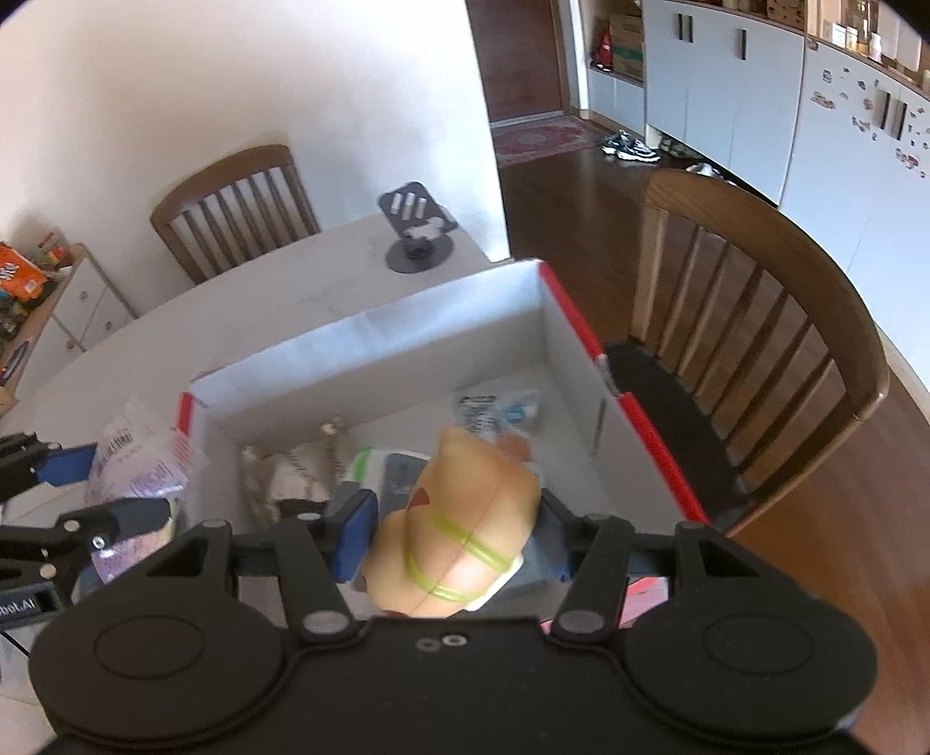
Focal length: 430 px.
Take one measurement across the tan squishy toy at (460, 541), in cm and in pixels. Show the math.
Actual size ≈ 3.7 cm
Endpoints: (407, 506), (511, 575)
Size in pixels = √((511 − 407)² + (575 − 506)²) = 125 px
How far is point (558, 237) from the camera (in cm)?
166.9
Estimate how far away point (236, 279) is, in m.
0.54
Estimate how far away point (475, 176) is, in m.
1.21
